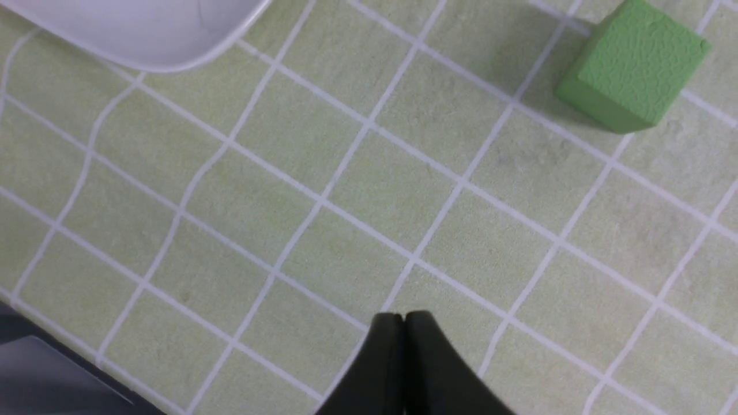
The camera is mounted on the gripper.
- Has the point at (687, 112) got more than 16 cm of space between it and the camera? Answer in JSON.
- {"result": true}
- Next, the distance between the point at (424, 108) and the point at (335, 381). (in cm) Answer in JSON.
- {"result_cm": 12.6}
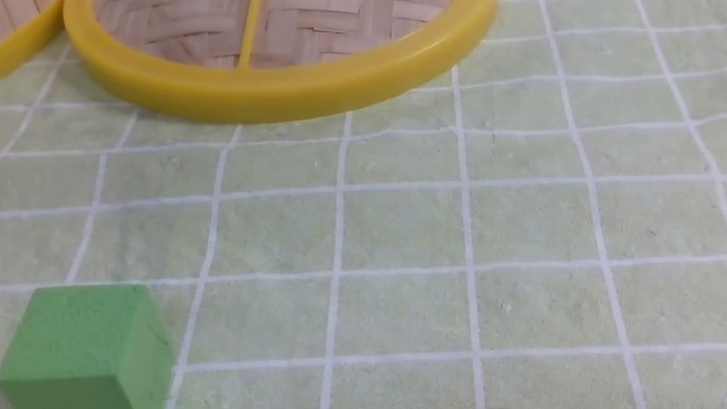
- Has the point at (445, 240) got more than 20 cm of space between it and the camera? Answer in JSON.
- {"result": true}
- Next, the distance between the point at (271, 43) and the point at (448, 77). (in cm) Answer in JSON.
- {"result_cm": 8.1}
